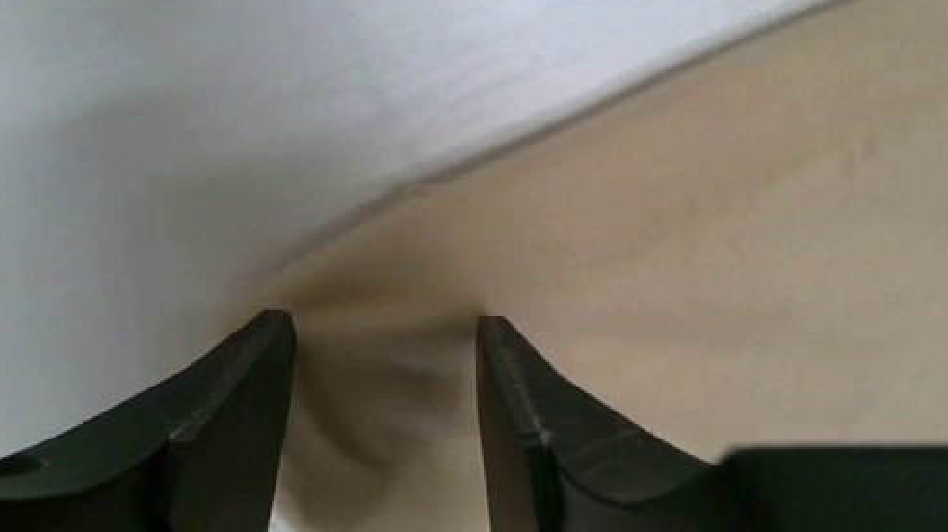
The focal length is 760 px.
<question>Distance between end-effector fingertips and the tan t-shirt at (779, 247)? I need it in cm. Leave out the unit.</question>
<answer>12.5</answer>
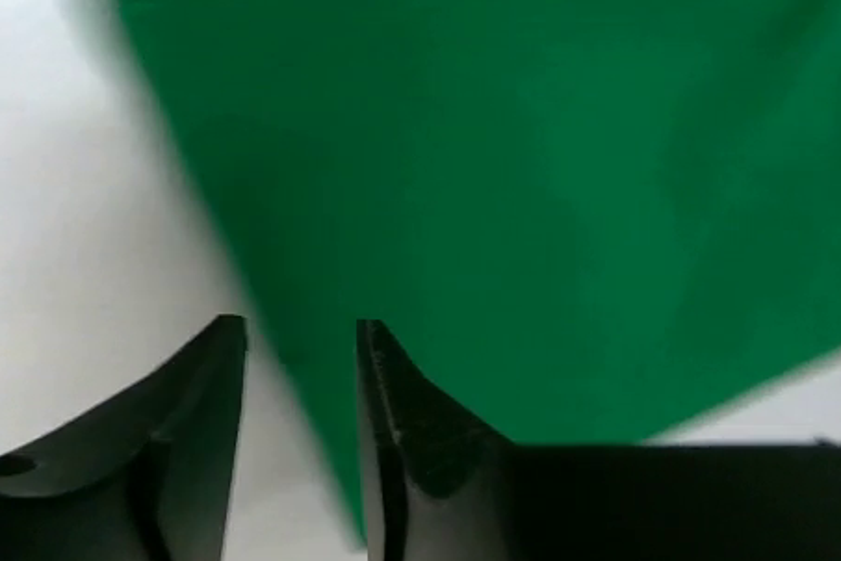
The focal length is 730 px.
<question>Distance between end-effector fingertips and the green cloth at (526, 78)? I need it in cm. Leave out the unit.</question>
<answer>11.2</answer>
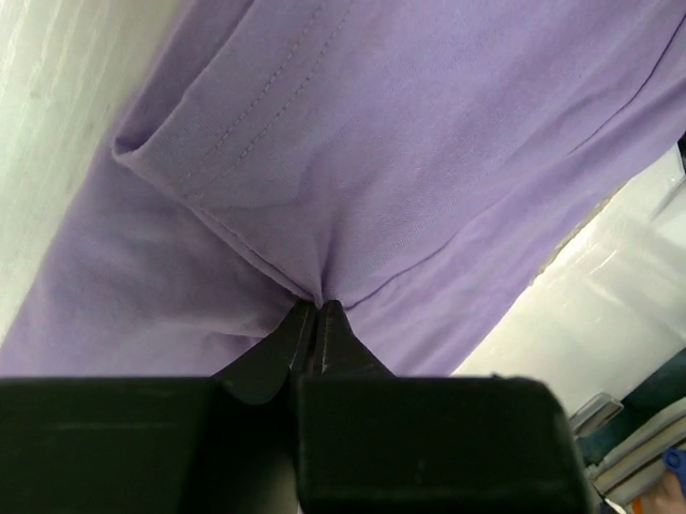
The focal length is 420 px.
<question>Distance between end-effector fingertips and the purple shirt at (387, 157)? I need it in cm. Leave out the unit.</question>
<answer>5.7</answer>
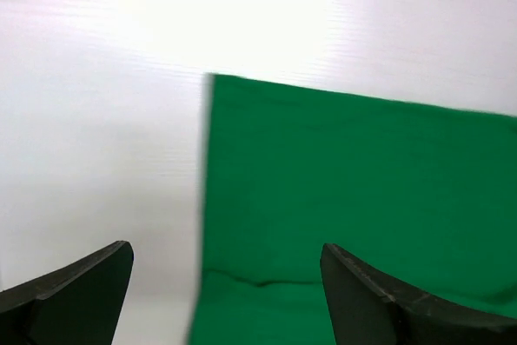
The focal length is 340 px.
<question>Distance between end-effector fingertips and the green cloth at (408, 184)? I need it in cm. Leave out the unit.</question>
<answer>31.1</answer>
